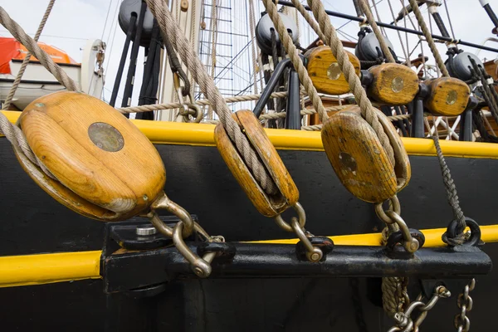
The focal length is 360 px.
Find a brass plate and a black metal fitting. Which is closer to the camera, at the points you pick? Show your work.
Brass plate: pixel (105, 137), depth: about 59.3 cm
Black metal fitting: pixel (317, 243), depth: about 66.9 cm
Comparison: 59.3 < 66.9
Closer: brass plate
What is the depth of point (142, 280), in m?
0.665
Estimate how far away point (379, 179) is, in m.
0.646
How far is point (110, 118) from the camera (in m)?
0.620
